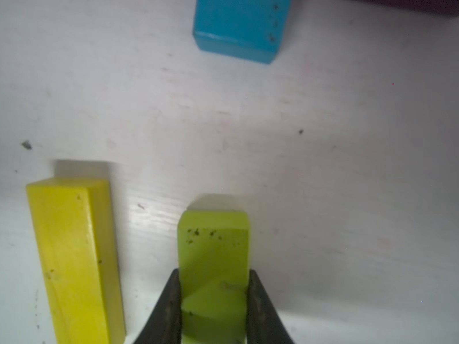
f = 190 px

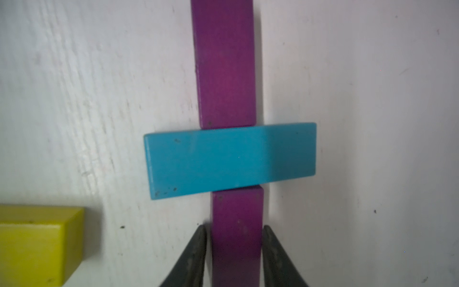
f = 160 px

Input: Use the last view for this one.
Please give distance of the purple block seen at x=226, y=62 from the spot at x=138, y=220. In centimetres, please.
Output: About 9.1 centimeters.
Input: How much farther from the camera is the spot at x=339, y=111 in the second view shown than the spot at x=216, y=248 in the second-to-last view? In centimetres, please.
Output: 3.5 centimeters.
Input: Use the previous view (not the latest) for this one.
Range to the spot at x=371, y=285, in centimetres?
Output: About 9.9 centimeters.
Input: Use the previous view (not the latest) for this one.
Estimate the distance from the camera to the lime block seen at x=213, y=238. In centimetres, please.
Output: About 7.6 centimeters.
